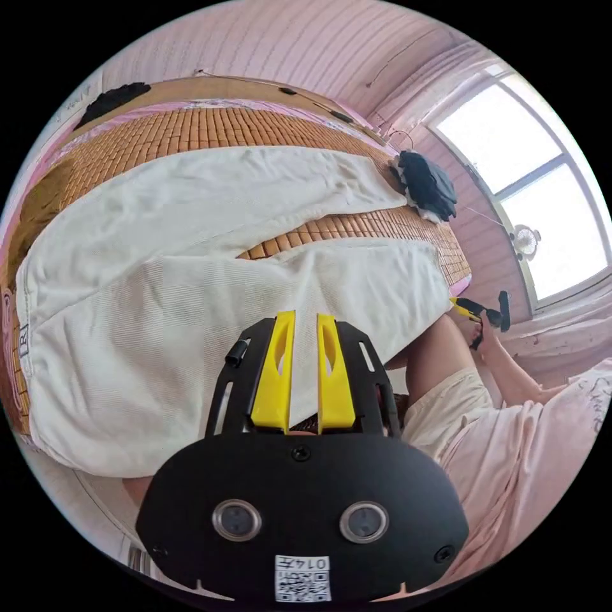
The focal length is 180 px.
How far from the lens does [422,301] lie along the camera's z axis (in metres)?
0.365

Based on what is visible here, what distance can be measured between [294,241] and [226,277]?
138 millimetres

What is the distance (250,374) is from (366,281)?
269 mm

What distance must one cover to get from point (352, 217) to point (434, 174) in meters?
0.455

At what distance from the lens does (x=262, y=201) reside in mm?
260

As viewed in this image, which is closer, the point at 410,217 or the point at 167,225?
the point at 167,225

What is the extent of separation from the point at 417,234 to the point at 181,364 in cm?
69.0

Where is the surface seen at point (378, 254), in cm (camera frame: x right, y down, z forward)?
(14.6, -11.9, 33.9)

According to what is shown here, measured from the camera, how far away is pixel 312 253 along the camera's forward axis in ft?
0.833

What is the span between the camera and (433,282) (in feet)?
1.381

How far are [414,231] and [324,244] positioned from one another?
42.3cm

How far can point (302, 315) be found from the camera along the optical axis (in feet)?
0.727

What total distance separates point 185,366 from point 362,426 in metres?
0.171

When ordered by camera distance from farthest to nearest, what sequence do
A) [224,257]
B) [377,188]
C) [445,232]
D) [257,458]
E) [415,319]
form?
[445,232] > [377,188] > [415,319] > [224,257] > [257,458]

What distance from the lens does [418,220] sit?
0.557 metres

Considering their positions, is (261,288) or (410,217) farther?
(410,217)

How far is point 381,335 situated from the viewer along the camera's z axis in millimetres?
285

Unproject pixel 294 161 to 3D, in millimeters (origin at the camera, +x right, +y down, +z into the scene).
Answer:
(-30, -343, 323)

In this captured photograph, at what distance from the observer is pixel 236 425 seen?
56mm

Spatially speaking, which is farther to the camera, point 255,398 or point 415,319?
point 415,319

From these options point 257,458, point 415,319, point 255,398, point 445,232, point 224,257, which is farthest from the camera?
point 445,232

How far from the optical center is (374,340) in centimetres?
27.6

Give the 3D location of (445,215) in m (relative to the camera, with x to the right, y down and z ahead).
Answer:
(0.603, -0.421, 0.578)
